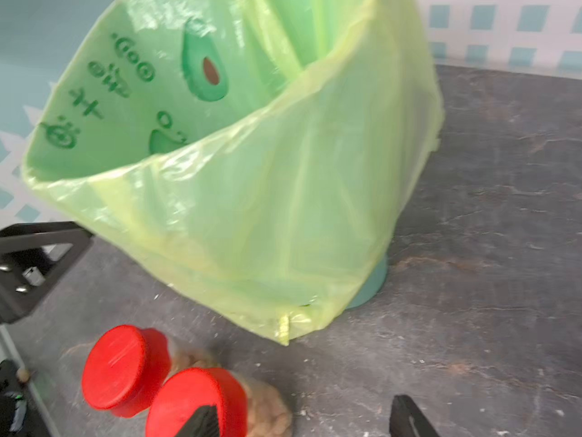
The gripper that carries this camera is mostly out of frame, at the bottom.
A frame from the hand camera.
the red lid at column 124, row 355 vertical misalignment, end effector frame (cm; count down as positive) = 9.6
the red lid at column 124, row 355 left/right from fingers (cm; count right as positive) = -14.6
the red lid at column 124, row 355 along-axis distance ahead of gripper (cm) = 12.9
